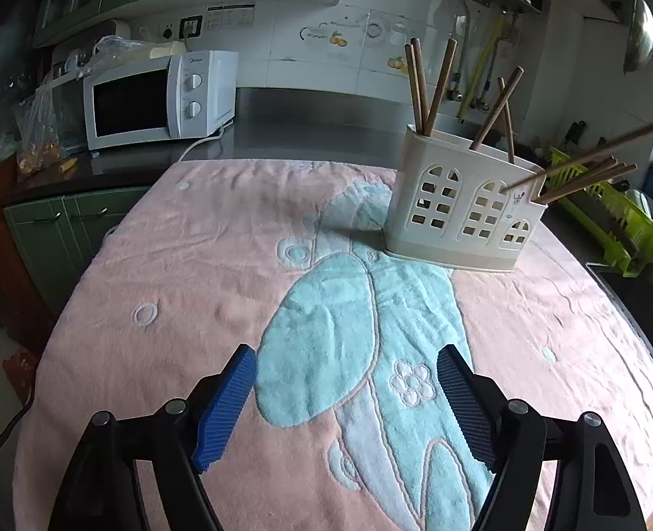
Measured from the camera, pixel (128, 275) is 24.9 centimetres away.
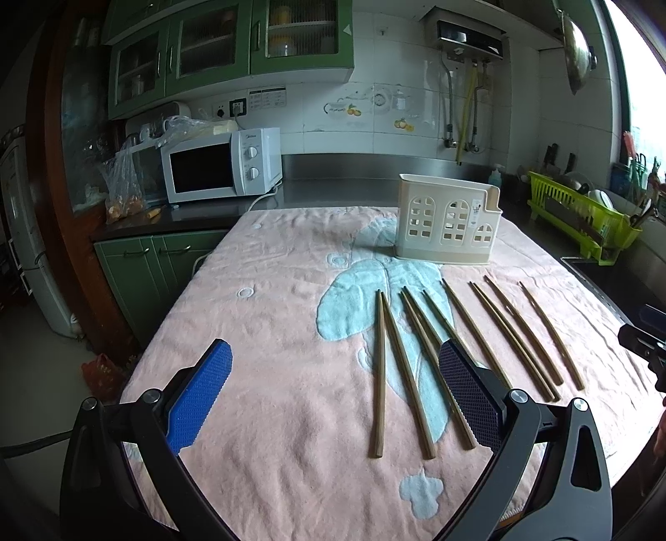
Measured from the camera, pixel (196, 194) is 85.2 centimetres away.
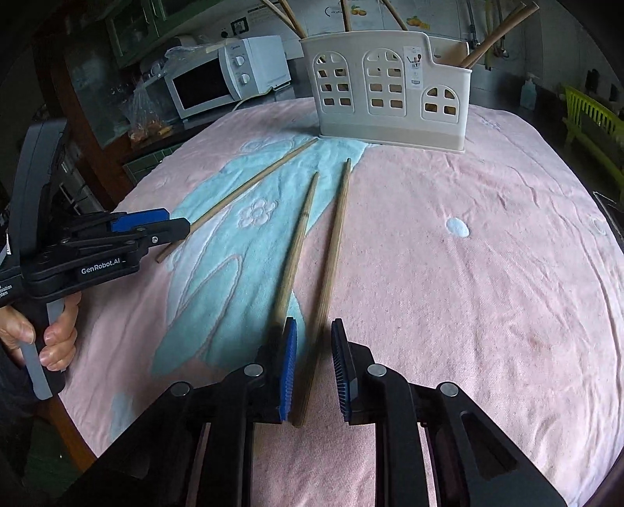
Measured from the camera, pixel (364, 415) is 6.4 centimetres away.
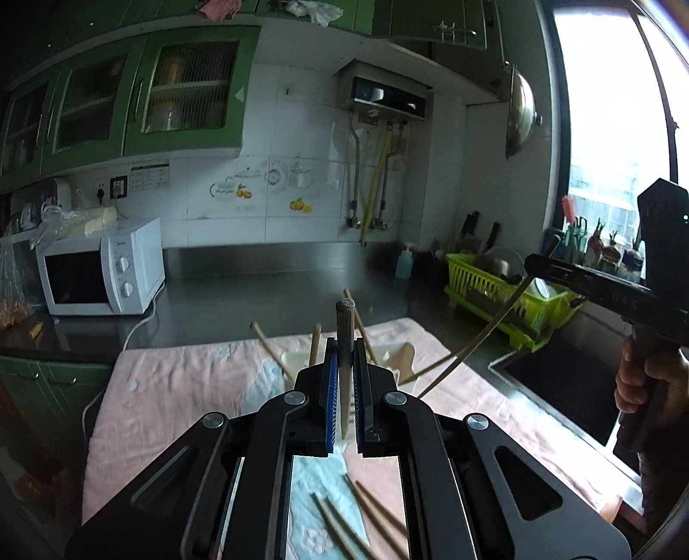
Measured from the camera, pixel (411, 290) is 104.5 centimetres away.
